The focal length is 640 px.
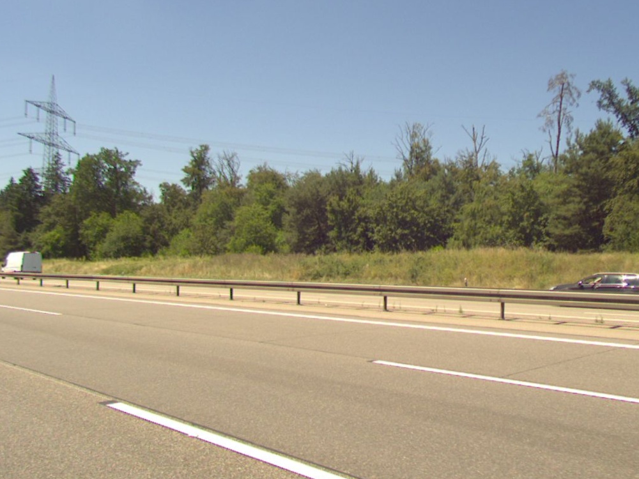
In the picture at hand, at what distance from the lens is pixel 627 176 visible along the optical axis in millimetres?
49964

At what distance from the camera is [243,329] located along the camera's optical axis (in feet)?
44.0

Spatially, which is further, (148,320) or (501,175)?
(501,175)

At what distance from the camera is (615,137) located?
51623 mm

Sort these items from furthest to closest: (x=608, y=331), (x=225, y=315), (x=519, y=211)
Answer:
1. (x=519, y=211)
2. (x=225, y=315)
3. (x=608, y=331)

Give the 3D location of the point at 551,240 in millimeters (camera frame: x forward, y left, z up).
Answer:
(54790, -20568, -97)

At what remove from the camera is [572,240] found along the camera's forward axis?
2153 inches

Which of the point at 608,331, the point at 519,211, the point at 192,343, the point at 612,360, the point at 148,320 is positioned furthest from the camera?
the point at 519,211

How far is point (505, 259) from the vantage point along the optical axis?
42.0 m

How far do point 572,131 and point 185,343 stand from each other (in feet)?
169

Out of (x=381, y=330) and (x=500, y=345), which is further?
(x=381, y=330)

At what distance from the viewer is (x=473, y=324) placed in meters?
13.5

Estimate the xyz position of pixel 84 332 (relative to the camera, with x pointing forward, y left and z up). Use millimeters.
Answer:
(13553, 4760, -1848)

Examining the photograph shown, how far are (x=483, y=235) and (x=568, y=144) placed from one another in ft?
35.9

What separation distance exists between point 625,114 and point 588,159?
1722 cm

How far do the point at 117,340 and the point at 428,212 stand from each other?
58603mm

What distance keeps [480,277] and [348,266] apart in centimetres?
1336

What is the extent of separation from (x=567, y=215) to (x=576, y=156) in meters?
5.05

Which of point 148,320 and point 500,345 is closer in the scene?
point 500,345

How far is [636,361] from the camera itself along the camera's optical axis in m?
8.46

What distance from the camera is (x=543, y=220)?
55.3 m

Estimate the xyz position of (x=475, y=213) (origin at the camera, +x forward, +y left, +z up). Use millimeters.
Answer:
(65950, -16443, 2639)

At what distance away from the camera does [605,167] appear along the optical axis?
52.3 meters
